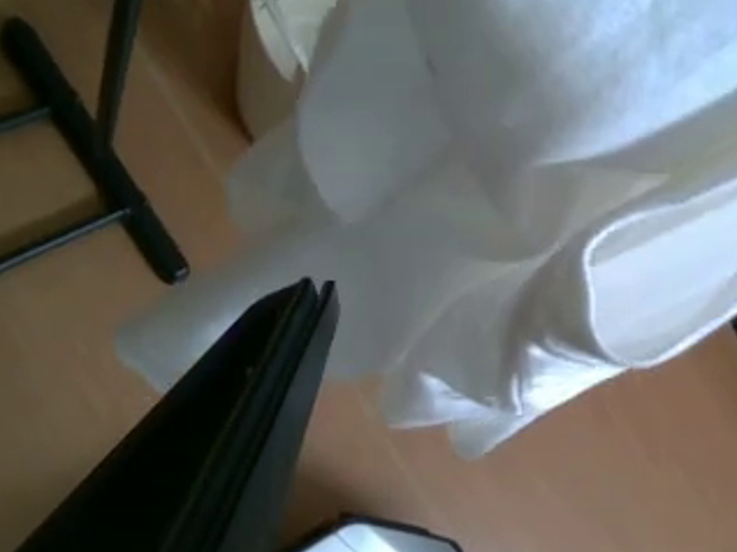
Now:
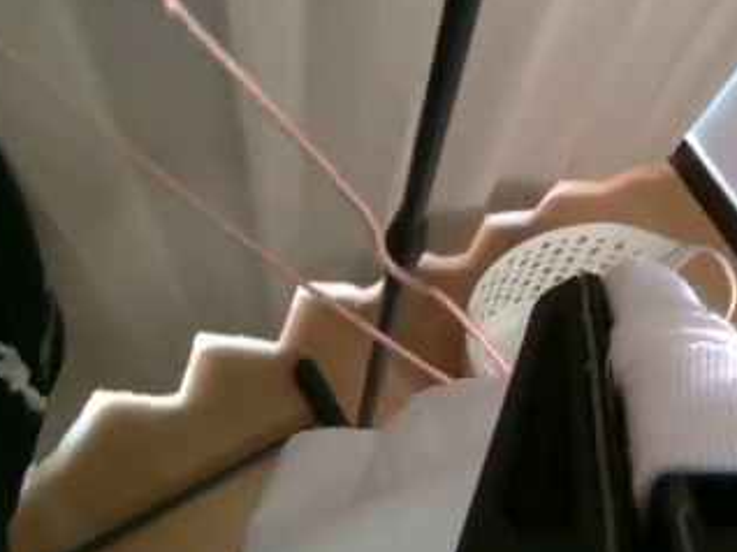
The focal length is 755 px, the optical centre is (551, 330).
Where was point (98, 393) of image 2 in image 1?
out of view
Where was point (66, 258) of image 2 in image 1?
out of view
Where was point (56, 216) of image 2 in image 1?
out of view
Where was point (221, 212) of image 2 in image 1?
out of view
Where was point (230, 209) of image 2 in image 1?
out of view
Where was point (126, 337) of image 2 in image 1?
out of view
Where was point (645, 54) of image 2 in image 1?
out of view
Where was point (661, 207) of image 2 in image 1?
out of view
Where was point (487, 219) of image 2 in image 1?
out of view
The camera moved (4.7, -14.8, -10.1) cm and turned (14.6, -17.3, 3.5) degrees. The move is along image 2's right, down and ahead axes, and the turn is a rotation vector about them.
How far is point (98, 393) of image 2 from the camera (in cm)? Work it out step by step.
In image 1: out of view, so can't triangulate
Estimated depth ≈ 123.1 cm
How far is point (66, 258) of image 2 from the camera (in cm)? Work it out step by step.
In image 1: out of view, so can't triangulate
Estimated depth ≈ 88.5 cm
